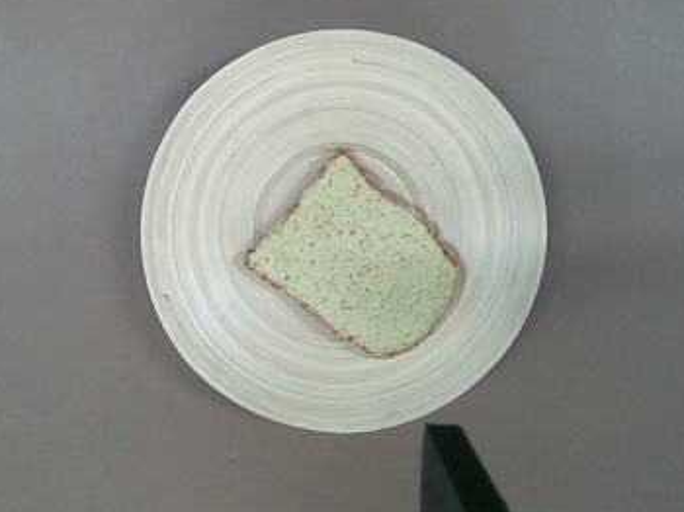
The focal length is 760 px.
how to center the jaws on the round beige wooden plate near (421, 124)? left or right, up or down, how much
Report lengths in centimetres. A rough figure will do. Digits only. Positive means right and down. Answer: 14, -7
How far does the TCP still need to travel forward to reach the level of the round beige wooden plate, in centimetres? A rough figure will do. Digits only. Answer: 42
Is the bread to the gripper's left or to its right? Answer: right
What distance along the pointing axis separates the jaws from the bread, in centimetres? A rough figure will do. Digits only. Answer: 41
